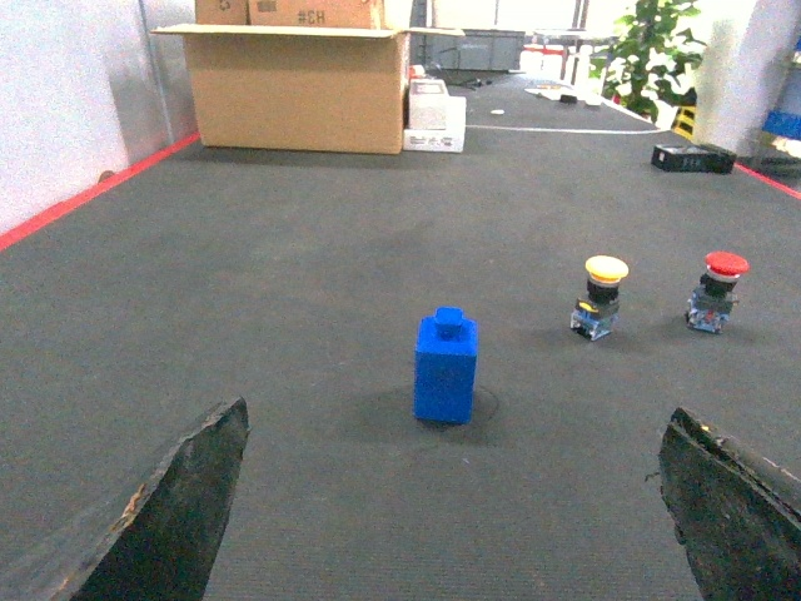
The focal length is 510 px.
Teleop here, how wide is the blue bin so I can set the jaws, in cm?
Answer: Just about 4.5 centimetres.
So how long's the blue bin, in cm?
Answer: close to 9.4 centimetres
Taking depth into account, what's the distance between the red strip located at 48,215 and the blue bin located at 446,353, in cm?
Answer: About 77.4 centimetres apart.
